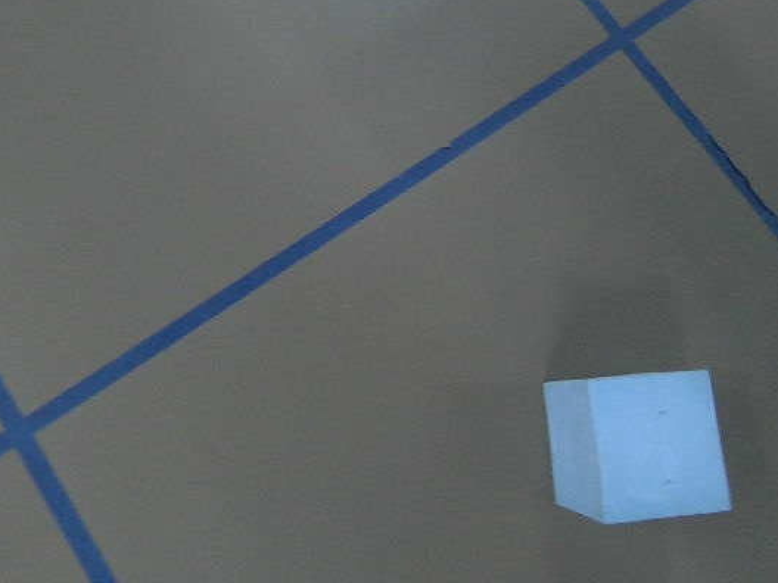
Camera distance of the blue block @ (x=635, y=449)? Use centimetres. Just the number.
29.8
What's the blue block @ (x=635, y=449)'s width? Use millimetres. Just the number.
81
